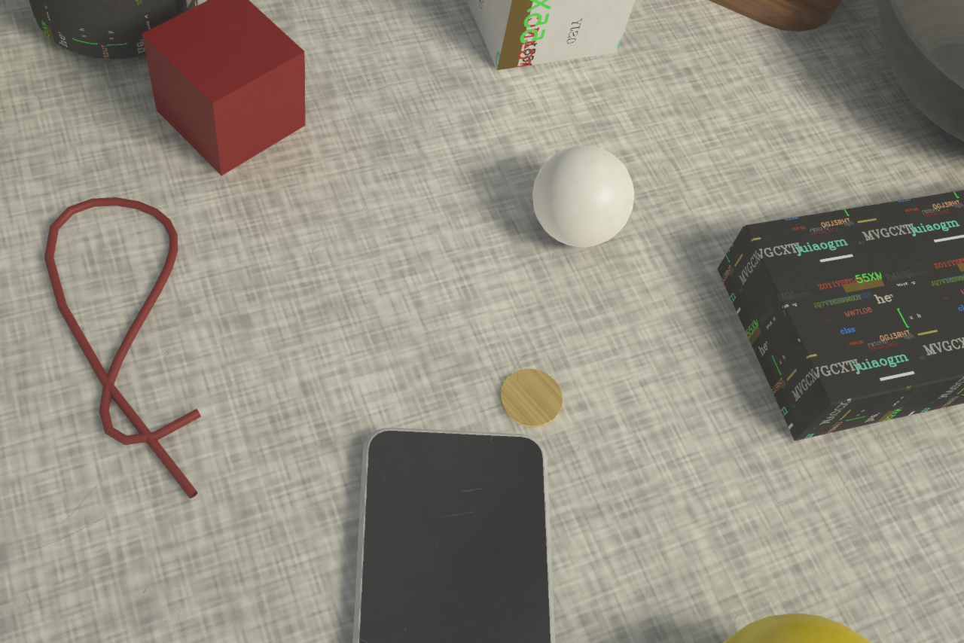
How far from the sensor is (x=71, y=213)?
1.383 ft

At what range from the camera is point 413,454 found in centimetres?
38.4

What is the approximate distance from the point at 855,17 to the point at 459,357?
1.005ft

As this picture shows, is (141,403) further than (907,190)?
No

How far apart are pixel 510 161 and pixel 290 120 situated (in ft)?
0.327

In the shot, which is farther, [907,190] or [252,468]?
[907,190]

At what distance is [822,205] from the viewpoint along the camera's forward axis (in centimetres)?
48.4

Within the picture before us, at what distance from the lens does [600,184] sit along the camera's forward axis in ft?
1.374

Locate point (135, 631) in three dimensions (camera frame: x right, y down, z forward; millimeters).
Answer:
(-116, 104, 347)

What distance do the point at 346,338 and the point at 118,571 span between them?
0.121 m

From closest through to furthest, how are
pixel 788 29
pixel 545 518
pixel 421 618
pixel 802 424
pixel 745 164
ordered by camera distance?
pixel 421 618 → pixel 545 518 → pixel 802 424 → pixel 745 164 → pixel 788 29

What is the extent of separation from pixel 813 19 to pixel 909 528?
0.271 m

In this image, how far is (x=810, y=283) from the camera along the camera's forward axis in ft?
1.366

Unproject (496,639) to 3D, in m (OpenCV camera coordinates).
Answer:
(0.005, 0.109, 0.354)

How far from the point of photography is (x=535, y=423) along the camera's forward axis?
404 mm

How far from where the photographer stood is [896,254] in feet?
1.412

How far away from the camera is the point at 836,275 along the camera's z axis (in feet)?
1.379
